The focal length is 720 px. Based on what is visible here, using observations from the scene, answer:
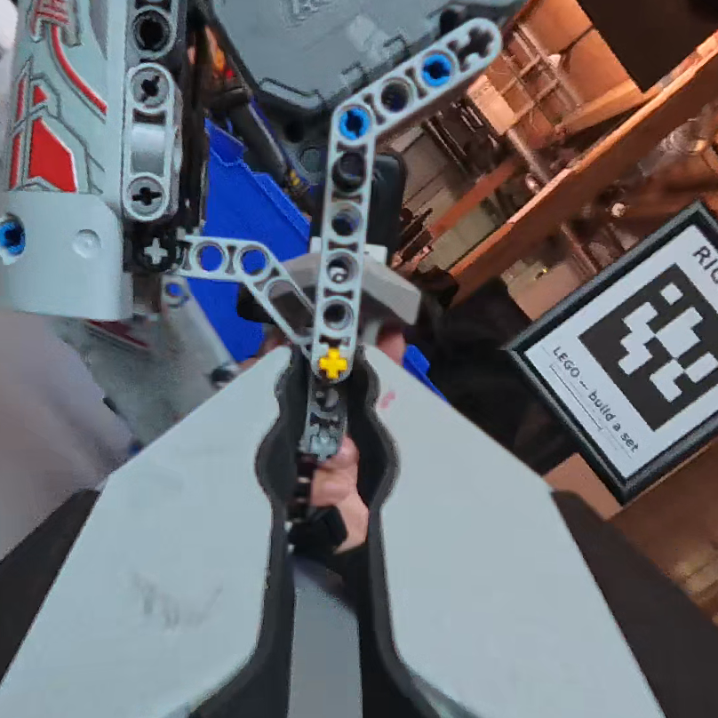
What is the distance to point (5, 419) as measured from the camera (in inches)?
9.27

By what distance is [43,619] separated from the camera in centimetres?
7.3

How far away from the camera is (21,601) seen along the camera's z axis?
75 mm

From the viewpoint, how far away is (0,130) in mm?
406

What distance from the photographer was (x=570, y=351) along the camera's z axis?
0.906m

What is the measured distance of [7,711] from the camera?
0.064m
